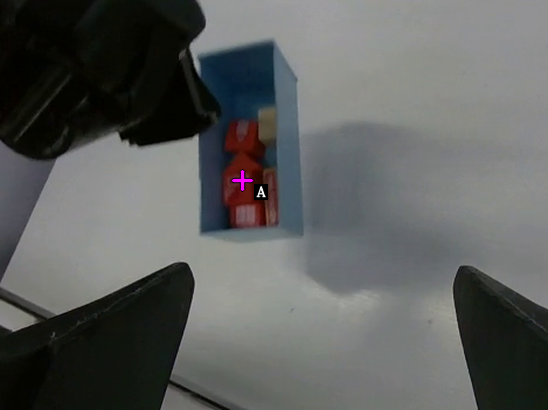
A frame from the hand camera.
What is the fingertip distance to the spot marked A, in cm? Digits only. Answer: 28.0
